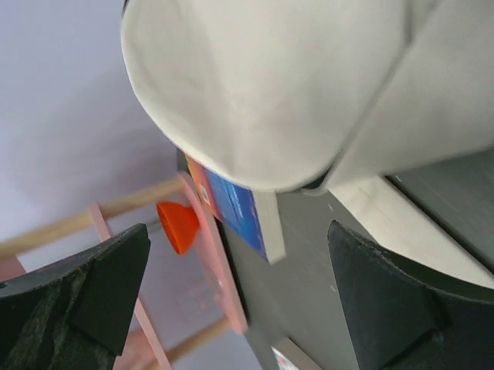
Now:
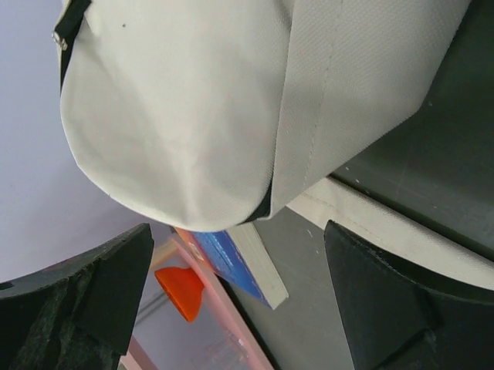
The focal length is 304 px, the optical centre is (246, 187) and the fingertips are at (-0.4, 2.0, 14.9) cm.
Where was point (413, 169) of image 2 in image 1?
[455, 183]
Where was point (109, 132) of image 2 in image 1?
[170, 66]
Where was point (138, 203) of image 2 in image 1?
[188, 144]
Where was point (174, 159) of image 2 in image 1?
[234, 112]
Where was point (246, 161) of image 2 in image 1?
[314, 139]
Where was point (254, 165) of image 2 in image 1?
[322, 145]
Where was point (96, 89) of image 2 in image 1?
[163, 19]
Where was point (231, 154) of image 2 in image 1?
[299, 128]
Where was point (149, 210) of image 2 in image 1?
[197, 152]
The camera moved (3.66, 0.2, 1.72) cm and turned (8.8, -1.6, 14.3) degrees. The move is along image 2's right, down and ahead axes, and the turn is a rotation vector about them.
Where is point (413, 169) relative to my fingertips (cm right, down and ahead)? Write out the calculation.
Match in image 1: (455, 183)
Lens distortion: small
Corrected for the turn = (455, 183) rotated by (-8.8, 1.6, -14.3) degrees = (465, 176)
Shift in x = 465 - 413 = 52 px
Pixels from centre = 465 - 246 = 219 px
Depth = (focal length * move right - pixels from centre * move ahead) / shift = (304 * 3.66 - 219 * 1.72) / 52 = (1112.64 - 376.68) / 52 = 735.96 / 52 = 14.2 cm
Right of the camera = (x - centre x) * depth / focal length = (413 - 246) * 14.2 / 304 = 7.8 cm
Down from the camera = (y - centre y) * depth / focal length = (169 - 187) * 14.2 / 304 = -0.8 cm
Offset = (right, down, depth) - fingertips = (7.8, -0.8, 14.2) - (-0.4, 2.0, 14.9) = (8.2, -2.8, -0.7) cm
Would closing now pinch that exact spot? no
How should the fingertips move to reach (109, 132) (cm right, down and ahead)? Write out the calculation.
Match in image 1: (170, 66)
Lens distortion: small
Corrected for the turn = (170, 66) rotated by (-8.8, 1.6, -14.3) degrees = (161, 138)
Shift in x = 161 - 109 = 52 px
Pixels from centre = 161 - 246 = -85 px
Depth = (focal length * move right - pixels from centre * move ahead) / shift = (304 * 3.66 - (-85) * 1.72) / 52 = (1112.64 - (-146.2)) / 52 = 1258.84 / 52 = 24.2 cm
Right of the camera: about -11.0 cm
Down from the camera: about -4.5 cm
Offset = (right, down, depth) - fingertips = (-11.0, -4.5, 24.2) - (-0.4, 2.0, 14.9) = (-10.6, -6.5, 9.3) cm
Would closing now pinch that exact spot? no
